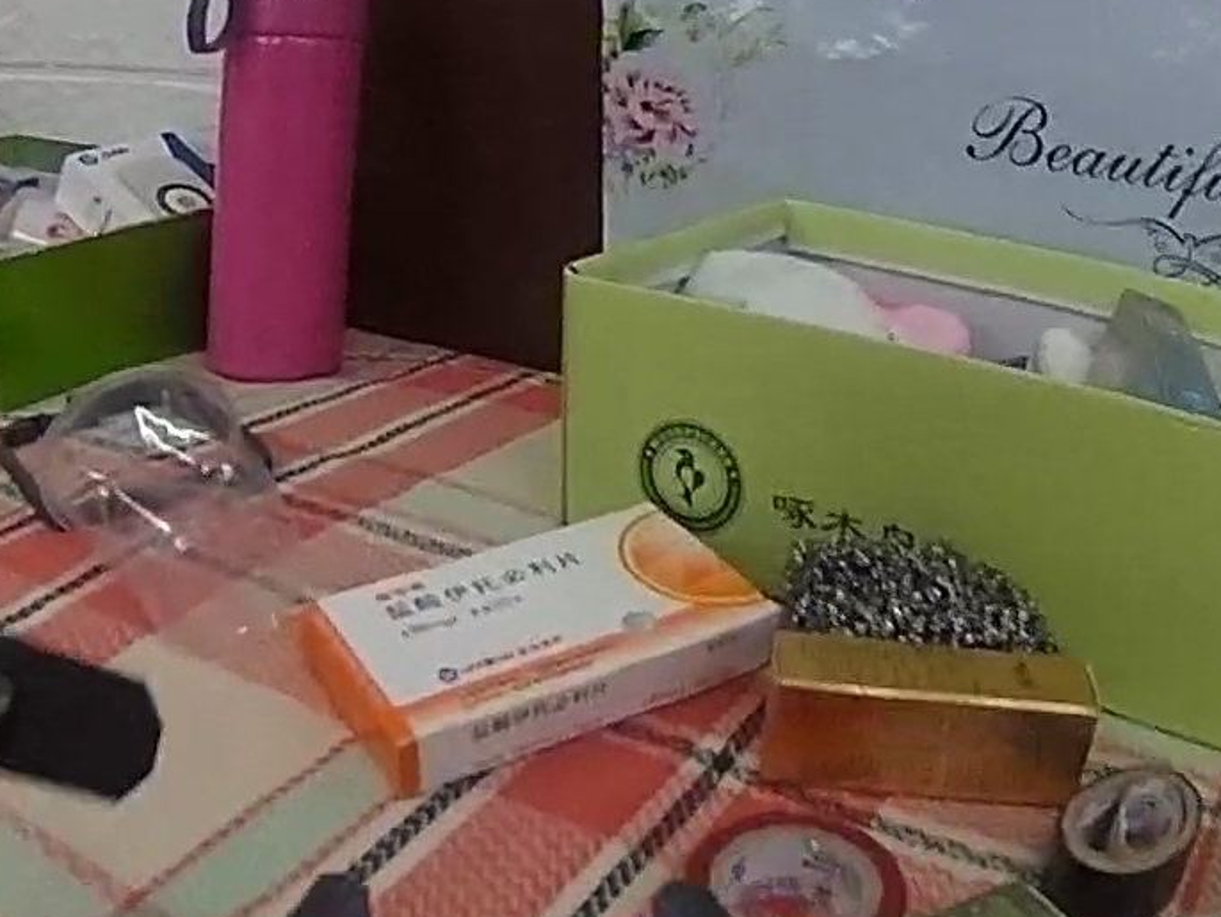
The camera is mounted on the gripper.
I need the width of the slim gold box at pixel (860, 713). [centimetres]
3.6cm
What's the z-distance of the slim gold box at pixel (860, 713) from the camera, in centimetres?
30.4cm
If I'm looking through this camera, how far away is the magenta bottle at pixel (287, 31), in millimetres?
532mm
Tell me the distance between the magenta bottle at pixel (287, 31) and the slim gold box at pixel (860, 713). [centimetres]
39.4cm
